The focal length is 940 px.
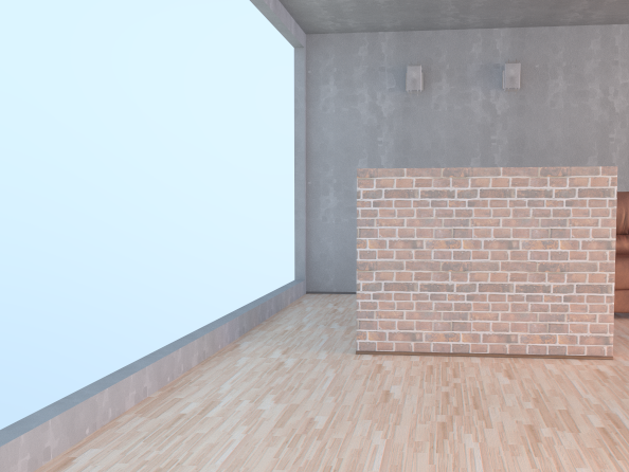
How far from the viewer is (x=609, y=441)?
337cm

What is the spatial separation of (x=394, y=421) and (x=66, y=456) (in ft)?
4.19

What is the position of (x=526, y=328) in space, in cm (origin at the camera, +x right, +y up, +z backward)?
(118, -52, -523)

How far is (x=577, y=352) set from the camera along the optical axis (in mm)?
5200

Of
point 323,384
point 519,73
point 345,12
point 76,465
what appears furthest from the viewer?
point 519,73

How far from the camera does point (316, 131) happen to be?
9032 mm

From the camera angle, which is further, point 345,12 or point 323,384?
point 345,12

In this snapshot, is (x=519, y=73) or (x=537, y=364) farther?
(x=519, y=73)

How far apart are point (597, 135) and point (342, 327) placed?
140 inches

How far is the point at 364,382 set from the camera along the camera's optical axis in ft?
14.8

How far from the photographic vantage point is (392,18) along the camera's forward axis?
828 centimetres

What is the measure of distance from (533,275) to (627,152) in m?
3.93

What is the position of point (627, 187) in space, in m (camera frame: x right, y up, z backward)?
(2.85, 0.43, -8.67)

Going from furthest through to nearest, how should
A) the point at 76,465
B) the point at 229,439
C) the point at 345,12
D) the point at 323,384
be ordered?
the point at 345,12 → the point at 323,384 → the point at 229,439 → the point at 76,465

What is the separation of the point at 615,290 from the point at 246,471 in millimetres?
4750

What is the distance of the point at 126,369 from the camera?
4.05 meters

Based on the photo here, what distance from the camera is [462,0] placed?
7.59 m

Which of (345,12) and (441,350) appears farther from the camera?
(345,12)

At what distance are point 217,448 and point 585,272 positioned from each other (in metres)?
2.70

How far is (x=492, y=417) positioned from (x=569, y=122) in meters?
5.50

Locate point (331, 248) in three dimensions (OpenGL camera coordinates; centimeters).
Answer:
(17, -12, -904)

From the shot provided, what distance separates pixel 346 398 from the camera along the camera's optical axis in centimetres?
412

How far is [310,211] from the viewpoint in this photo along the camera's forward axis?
906cm
